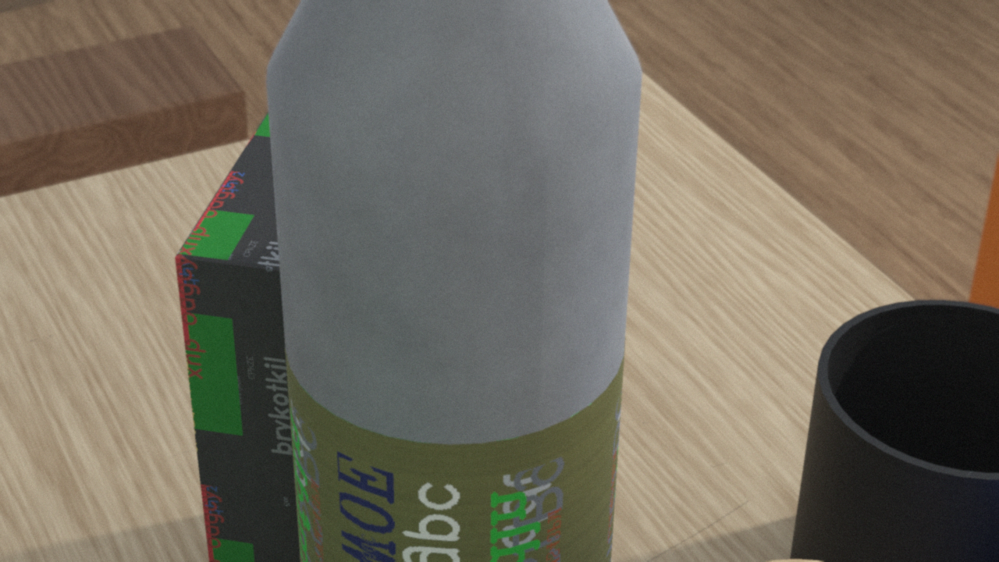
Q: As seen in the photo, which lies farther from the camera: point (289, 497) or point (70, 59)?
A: Point (70, 59), by depth.
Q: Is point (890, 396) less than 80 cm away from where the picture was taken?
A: yes
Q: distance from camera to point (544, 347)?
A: 41.4 cm from the camera.
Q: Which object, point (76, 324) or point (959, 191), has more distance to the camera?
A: The more distant is point (959, 191).
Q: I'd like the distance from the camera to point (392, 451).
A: The camera is 42.8 cm from point (392, 451).
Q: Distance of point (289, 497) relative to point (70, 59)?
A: About 164.8 cm apart.
